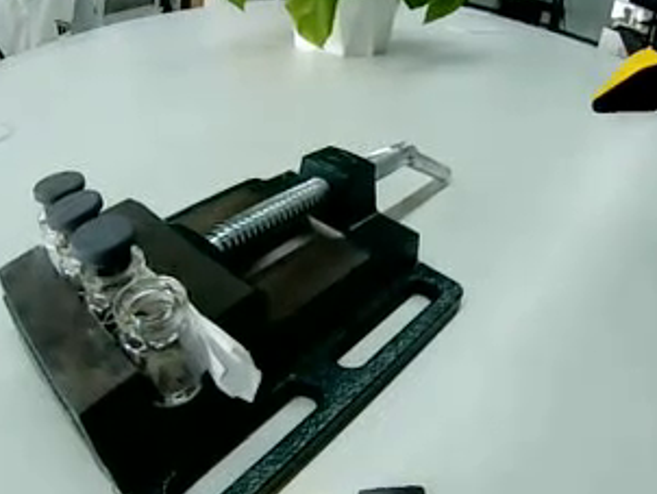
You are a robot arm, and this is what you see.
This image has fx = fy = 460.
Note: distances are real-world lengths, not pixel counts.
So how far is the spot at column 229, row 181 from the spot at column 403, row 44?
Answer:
They're about 537 mm apart.
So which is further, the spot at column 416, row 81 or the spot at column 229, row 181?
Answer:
It's the spot at column 416, row 81.
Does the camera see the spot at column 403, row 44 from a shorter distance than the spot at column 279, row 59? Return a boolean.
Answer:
false
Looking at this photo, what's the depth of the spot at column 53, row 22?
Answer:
838 mm from the camera.
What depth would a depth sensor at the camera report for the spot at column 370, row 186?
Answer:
Estimated at 203 mm.
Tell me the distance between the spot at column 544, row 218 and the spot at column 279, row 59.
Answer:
It's about 402 mm.
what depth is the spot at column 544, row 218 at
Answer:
Its depth is about 264 mm.
